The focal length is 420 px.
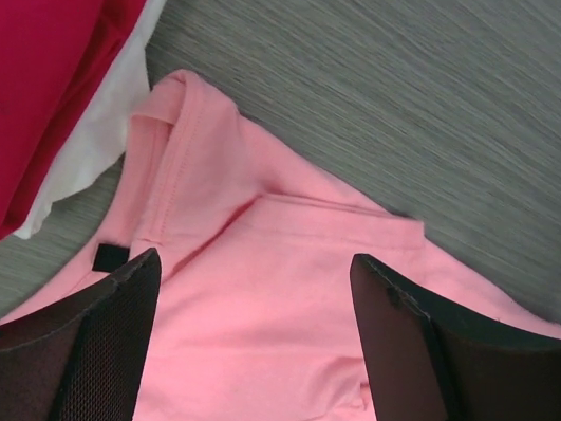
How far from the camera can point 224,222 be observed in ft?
0.74

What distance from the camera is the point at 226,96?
0.709 feet

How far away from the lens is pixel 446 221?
292mm

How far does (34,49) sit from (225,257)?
0.14 meters

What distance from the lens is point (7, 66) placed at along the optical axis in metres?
0.14

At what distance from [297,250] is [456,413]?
0.607ft

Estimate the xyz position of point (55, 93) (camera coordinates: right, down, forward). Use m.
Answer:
(-0.080, -0.041, 0.144)

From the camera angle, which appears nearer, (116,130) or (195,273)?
(116,130)

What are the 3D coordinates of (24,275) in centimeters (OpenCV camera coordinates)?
(-13.7, 3.5, 21.6)

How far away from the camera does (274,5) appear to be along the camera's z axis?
232 millimetres

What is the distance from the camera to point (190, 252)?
0.22 metres

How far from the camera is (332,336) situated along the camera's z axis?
27.5 centimetres

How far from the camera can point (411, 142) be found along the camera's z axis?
0.27m

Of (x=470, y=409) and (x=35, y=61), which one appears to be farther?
(x=35, y=61)

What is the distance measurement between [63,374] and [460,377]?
70 mm

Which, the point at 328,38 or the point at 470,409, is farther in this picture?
the point at 328,38

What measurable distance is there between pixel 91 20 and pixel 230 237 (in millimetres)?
126

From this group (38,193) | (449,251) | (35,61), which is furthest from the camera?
(449,251)

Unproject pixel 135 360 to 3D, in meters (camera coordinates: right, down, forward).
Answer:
(-0.042, 0.043, 0.118)

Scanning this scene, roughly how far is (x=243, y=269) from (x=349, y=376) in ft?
0.37

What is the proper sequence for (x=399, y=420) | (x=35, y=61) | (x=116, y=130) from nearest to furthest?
(x=399, y=420) → (x=35, y=61) → (x=116, y=130)

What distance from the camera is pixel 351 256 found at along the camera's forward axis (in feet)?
0.88

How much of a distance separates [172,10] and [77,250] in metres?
0.14
